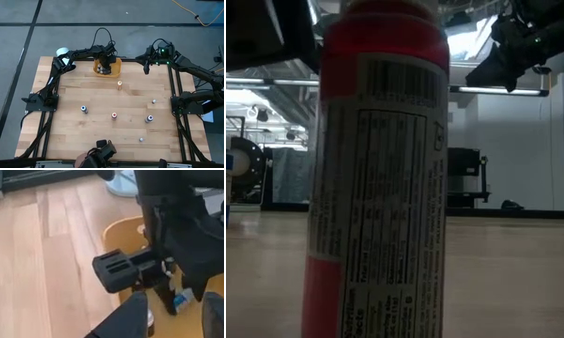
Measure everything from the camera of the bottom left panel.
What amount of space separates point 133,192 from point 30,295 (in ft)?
0.875

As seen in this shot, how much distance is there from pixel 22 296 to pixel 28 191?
0.269m

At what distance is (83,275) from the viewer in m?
0.481

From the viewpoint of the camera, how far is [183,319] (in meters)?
0.402

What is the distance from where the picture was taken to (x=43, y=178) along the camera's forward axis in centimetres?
66.6

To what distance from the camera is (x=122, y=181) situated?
619mm

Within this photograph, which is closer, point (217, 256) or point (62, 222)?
point (217, 256)

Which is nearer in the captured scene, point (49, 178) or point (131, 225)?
point (131, 225)

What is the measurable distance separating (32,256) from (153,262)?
245 millimetres

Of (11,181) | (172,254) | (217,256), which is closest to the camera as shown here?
(217,256)

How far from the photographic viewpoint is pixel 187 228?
31.0 centimetres

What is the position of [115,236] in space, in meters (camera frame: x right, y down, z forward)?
(0.006, -0.023, 0.438)

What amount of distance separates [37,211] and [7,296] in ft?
0.634

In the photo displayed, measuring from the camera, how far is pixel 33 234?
560mm

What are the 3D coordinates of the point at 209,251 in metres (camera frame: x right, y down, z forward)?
(0.088, -0.003, 0.288)

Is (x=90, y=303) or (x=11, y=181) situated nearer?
(x=90, y=303)

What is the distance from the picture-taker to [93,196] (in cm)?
62.2

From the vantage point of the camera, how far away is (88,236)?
1.771ft

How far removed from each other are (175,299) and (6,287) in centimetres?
24.4

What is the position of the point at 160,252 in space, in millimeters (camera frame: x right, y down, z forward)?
(51, -1, 340)

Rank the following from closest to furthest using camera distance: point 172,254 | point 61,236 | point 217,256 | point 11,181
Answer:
1. point 217,256
2. point 172,254
3. point 61,236
4. point 11,181

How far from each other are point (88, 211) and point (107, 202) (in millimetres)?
40

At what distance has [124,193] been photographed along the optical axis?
0.606 meters
